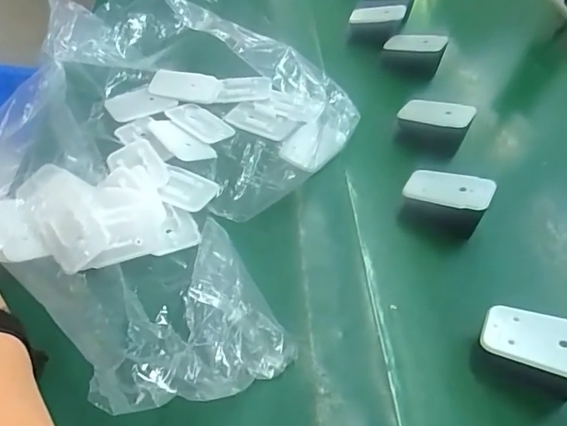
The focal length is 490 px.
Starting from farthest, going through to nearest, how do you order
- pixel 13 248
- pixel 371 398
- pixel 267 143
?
pixel 267 143
pixel 13 248
pixel 371 398

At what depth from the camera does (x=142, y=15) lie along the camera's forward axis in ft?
1.420

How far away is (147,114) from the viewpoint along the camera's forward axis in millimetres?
480

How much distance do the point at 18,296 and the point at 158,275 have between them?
3.82 inches

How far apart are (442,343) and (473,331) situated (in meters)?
0.026

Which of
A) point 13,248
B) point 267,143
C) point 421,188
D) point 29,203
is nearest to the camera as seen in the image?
point 13,248

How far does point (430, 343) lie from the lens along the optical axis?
1.186 ft

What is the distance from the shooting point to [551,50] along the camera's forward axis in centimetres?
70.1

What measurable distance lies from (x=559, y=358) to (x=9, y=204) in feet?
1.340

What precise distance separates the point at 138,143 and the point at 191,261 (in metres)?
0.137

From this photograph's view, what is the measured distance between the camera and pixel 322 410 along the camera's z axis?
0.306 meters

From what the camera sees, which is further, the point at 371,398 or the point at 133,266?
the point at 133,266

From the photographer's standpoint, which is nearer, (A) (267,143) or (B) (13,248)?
(B) (13,248)

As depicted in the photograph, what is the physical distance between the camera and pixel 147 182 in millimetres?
402

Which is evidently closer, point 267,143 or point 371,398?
point 371,398

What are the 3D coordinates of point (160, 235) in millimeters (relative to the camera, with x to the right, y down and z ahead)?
(-94, 17, 371)

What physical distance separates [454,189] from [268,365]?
214 mm

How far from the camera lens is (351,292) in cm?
37.0

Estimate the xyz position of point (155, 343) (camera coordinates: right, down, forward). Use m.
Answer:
(-0.081, 0.082, 0.304)

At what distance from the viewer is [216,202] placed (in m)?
0.417

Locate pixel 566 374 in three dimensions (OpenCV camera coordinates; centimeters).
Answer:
(17.1, 9.8, 31.4)

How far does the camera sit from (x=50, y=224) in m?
0.361
